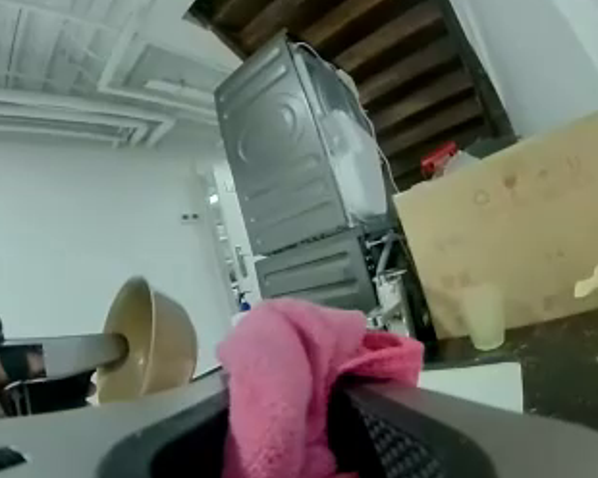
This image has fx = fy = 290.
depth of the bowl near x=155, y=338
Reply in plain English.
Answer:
From the lens, the bowl near x=155, y=338 is about 177 millimetres away.
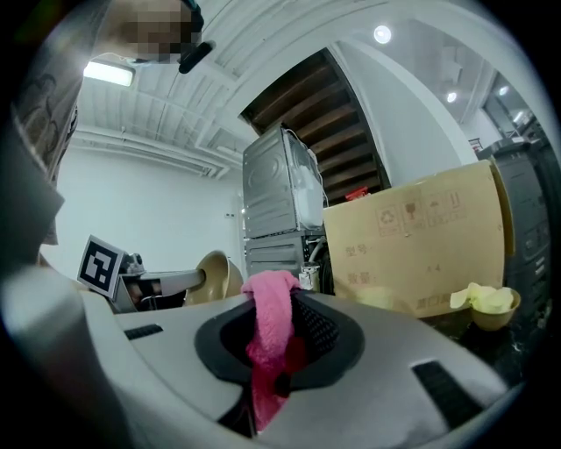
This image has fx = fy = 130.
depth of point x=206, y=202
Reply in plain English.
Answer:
From the lens, point x=206, y=202 is about 2201 millimetres away.
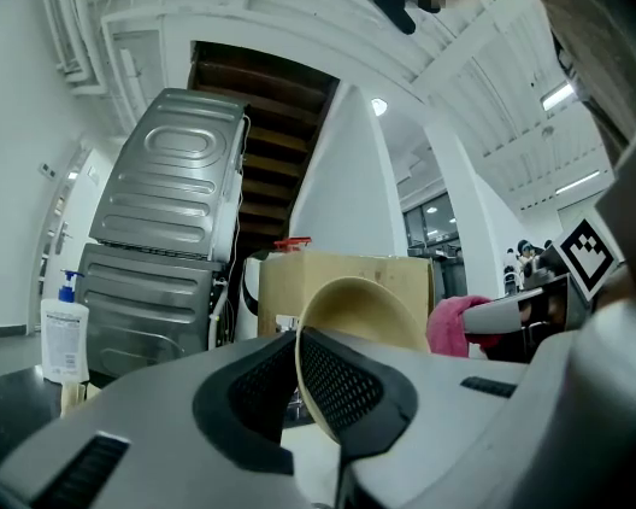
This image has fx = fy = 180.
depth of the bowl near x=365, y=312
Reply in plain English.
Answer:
From the lens, the bowl near x=365, y=312 is about 158 millimetres away.
